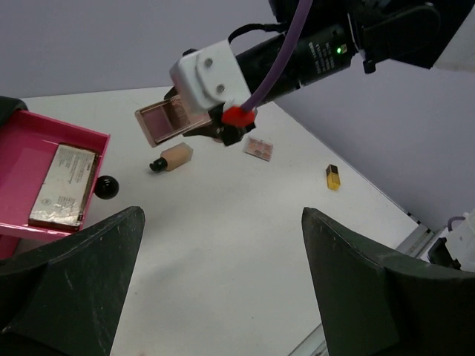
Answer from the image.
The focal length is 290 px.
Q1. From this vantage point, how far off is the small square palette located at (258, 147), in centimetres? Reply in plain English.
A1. The camera is separated from the small square palette located at (258, 147) by 74.8 cm.

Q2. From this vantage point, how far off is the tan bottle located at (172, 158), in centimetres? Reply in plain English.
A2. The camera is separated from the tan bottle located at (172, 158) by 59.0 cm.

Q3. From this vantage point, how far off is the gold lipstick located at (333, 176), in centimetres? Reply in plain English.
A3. The camera is separated from the gold lipstick located at (333, 176) by 73.1 cm.

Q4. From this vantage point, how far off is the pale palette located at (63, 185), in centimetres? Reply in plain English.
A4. The camera is separated from the pale palette located at (63, 185) by 34.8 cm.

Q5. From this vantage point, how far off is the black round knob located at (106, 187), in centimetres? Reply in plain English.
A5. The camera is separated from the black round knob located at (106, 187) by 35.5 cm.

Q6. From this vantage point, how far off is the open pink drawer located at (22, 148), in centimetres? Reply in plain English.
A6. The camera is separated from the open pink drawer located at (22, 148) by 36.2 cm.

